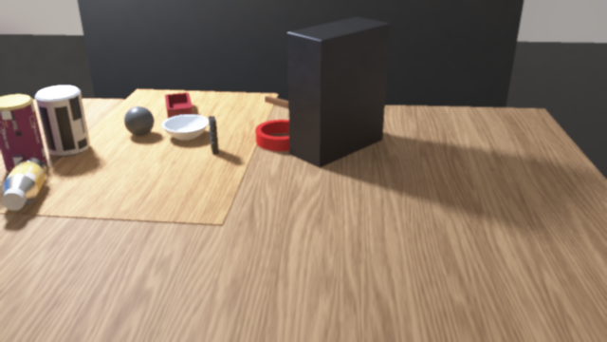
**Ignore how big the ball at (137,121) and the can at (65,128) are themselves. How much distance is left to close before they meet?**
0.067 meters.

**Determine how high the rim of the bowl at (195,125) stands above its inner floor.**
0.021 meters.

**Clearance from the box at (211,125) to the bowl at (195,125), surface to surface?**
0.039 meters.

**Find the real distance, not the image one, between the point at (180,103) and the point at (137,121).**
0.192 meters.

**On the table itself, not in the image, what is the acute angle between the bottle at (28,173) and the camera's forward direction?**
8 degrees.

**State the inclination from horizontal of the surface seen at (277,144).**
90 degrees.

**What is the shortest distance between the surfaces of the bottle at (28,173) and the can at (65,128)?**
0.097 meters.

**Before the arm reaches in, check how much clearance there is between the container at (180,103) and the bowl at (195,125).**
0.039 meters.

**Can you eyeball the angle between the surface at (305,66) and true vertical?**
0 degrees.

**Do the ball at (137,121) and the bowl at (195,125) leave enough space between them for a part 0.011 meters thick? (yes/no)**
Yes.

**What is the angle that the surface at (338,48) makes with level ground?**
90 degrees.

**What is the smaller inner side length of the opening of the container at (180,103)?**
0.040 meters.

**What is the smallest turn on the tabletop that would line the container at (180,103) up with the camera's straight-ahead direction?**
15 degrees.

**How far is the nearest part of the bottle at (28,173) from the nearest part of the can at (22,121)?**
0.035 meters.

